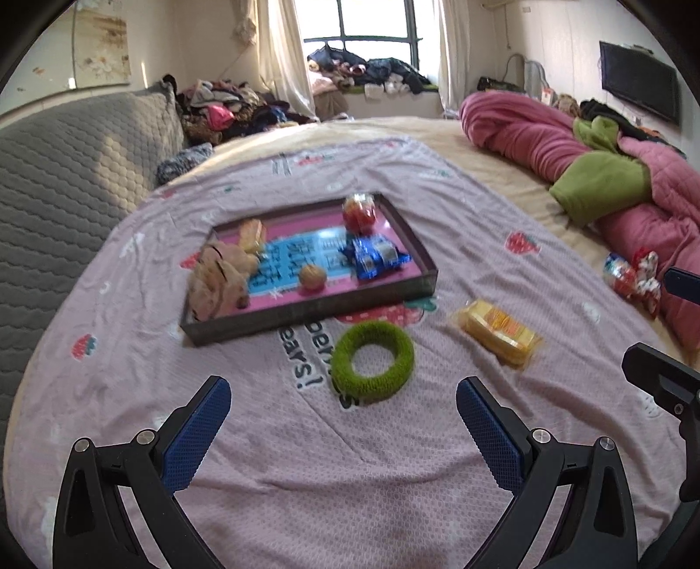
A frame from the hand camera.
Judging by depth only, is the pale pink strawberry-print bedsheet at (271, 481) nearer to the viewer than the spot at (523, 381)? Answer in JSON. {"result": true}
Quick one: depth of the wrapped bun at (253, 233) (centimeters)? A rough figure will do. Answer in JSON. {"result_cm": 39}
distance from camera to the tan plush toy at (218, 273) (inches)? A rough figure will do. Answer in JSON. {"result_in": 12}
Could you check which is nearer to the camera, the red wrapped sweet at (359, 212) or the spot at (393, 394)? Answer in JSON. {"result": "spot at (393, 394)"}
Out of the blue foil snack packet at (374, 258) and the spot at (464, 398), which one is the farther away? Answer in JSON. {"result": "blue foil snack packet at (374, 258)"}
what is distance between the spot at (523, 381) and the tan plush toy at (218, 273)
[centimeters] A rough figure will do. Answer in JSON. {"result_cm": 35}
